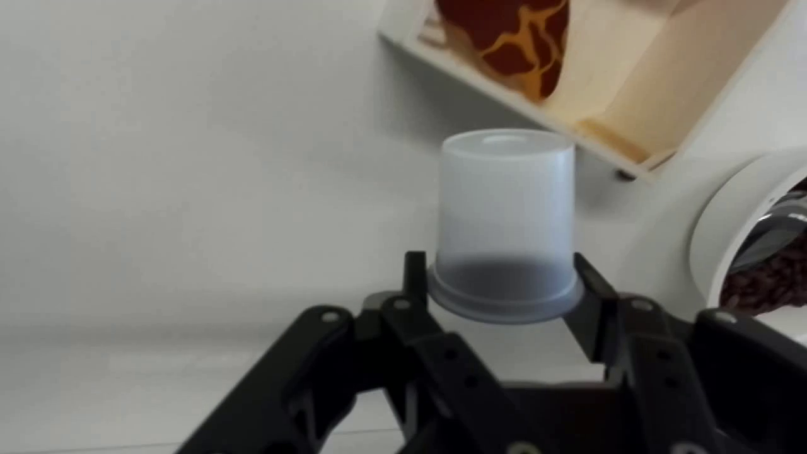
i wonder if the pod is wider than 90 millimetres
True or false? false
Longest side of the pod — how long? 64 millimetres
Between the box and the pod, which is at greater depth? the box
